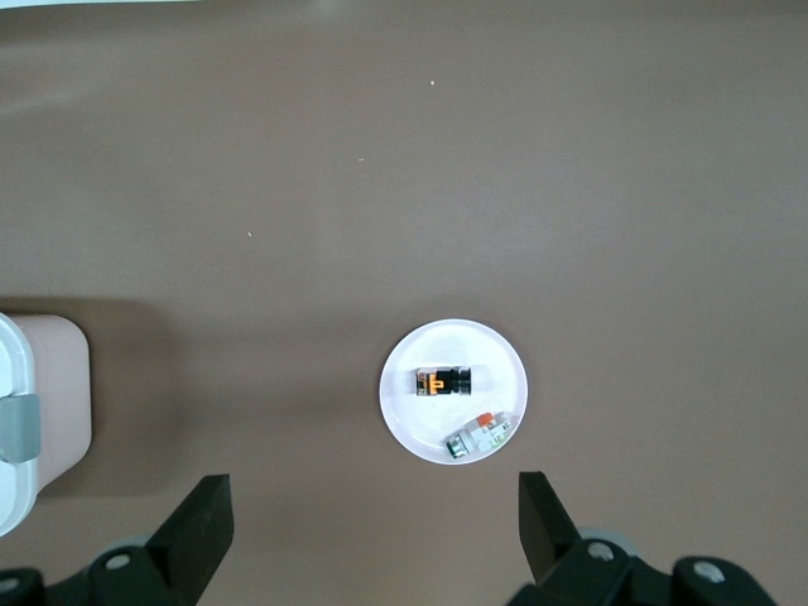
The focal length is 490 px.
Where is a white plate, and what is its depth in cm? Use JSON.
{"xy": [422, 422], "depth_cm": 62.9}
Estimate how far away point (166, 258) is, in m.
0.619
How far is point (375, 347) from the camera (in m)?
0.626
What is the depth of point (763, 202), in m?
0.612
